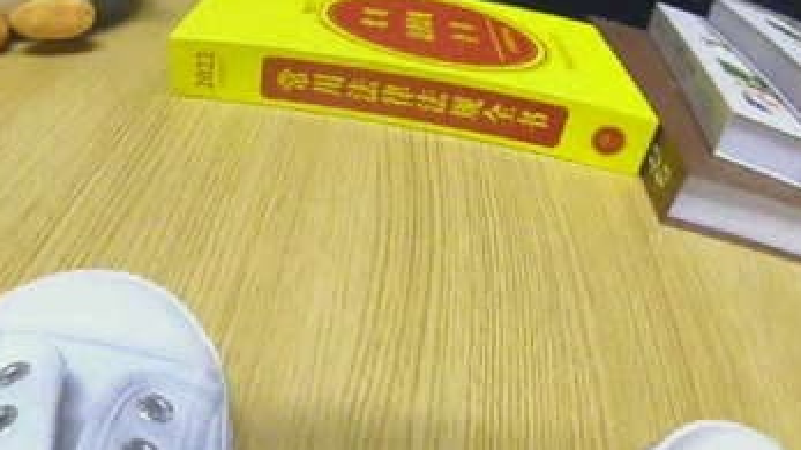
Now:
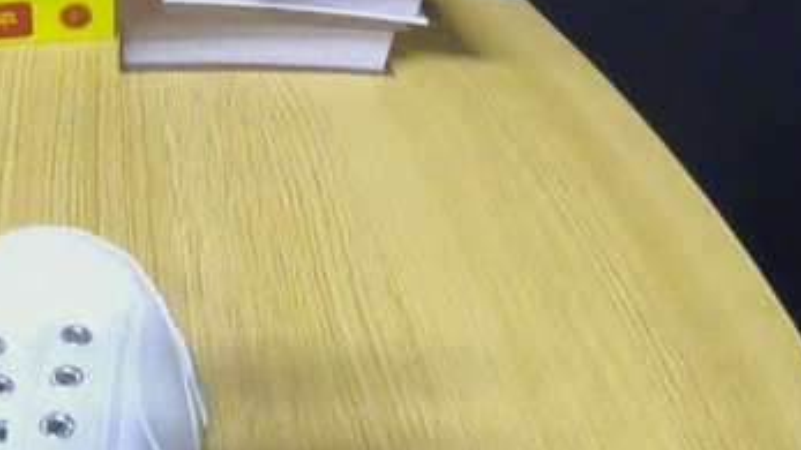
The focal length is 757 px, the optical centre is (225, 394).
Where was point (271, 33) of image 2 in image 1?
[797, 218]
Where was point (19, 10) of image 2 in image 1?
[553, 115]
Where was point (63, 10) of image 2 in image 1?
[598, 129]
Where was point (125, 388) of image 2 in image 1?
out of view
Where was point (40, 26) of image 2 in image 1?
[568, 140]
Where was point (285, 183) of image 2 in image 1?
out of view
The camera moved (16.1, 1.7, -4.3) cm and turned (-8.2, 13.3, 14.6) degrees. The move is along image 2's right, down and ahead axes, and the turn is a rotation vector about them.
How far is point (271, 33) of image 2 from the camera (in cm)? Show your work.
Match in image 1: (797, 218)
Lens distortion: too large to triangulate
Estimated depth ≈ 37.4 cm
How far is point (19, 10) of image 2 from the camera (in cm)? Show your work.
Match in image 1: (553, 115)
Lens distortion: too large to triangulate
Estimated depth ≈ 38.1 cm
